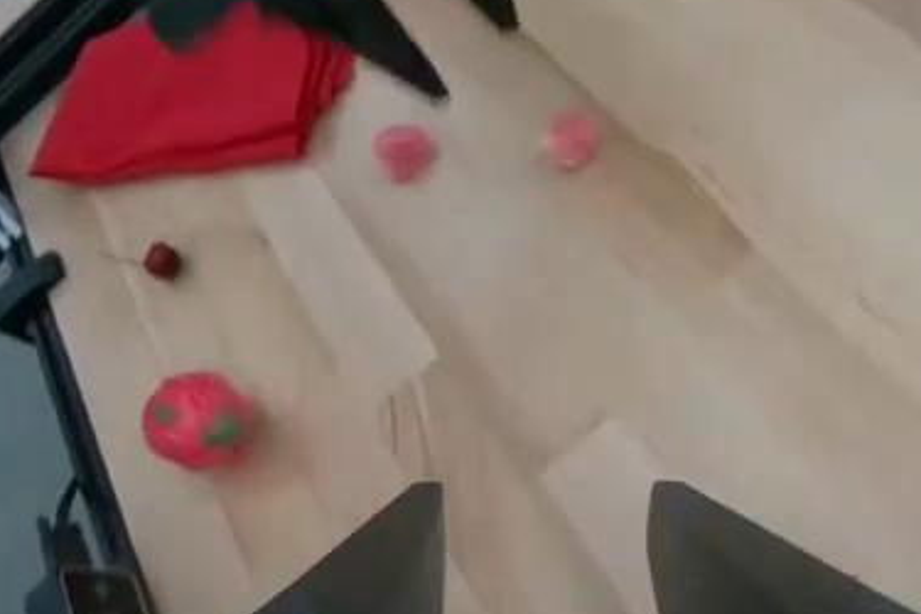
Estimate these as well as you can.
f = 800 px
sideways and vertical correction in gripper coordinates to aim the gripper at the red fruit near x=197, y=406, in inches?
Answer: You'd move 5.8 inches left and 3.7 inches down.
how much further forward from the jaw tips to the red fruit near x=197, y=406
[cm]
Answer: I'd say 25.5 centimetres.
